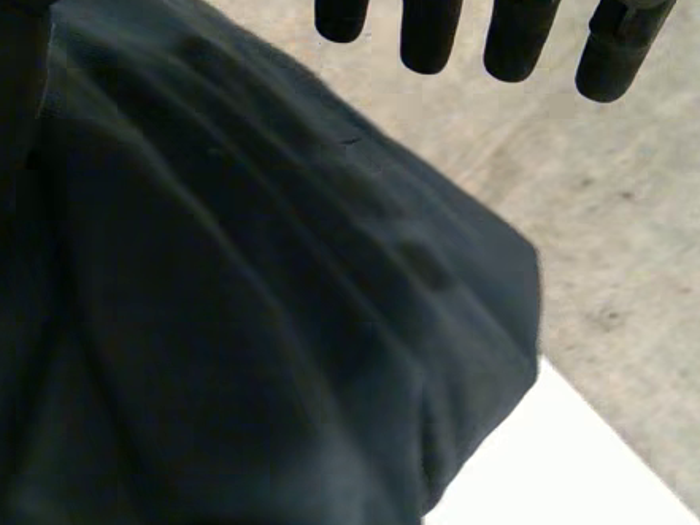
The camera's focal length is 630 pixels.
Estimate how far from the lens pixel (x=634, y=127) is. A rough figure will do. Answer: approx. 63 centimetres
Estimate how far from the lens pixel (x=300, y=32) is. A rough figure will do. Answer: approx. 77 centimetres
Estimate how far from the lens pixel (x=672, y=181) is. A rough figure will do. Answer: approx. 61 centimetres
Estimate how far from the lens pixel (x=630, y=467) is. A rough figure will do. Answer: approx. 54 centimetres
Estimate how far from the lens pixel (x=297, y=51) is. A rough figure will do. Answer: approx. 77 centimetres
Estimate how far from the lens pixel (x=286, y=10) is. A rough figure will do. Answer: approx. 78 centimetres
